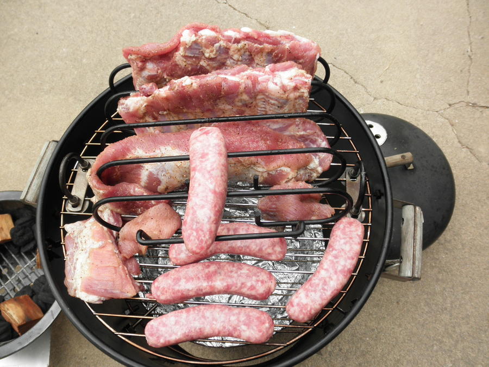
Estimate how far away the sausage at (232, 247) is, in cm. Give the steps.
Edges: (169, 246), (285, 240)
True size: about 13.6 cm
Apparent size = sqrt((285 - 169)^2 + (246 - 240)^2) = 116 px
Focal length: about 390 px
Distance = focal length * true size / apparent size = 390 * 13.6 / 116 = 45.7 cm
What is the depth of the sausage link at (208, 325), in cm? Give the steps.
Edges: (145, 327), (273, 322)
True size: about 13.9 cm
Apparent size = sqrt((273 - 145)^2 + (327 - 322)^2) = 128 px
Distance = focal length * true size / apparent size = 390 * 13.9 / 128 = 42.4 cm
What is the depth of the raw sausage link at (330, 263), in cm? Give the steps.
Edges: (359, 222), (299, 322)
True size: about 13.2 cm
Apparent size = sqrt((359 - 299)^2 + (322 - 222)^2) = 117 px
Distance = focal length * true size / apparent size = 390 * 13.2 / 117 = 44.0 cm
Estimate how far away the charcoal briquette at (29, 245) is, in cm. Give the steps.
Edges: (20, 249), (36, 244)
True size: about 4.0 cm
Apparent size = sqrt((36 - 20)^2 + (249 - 244)^2) = 17 px
Distance = focal length * true size / apparent size = 390 * 4.0 / 17 = 91.8 cm
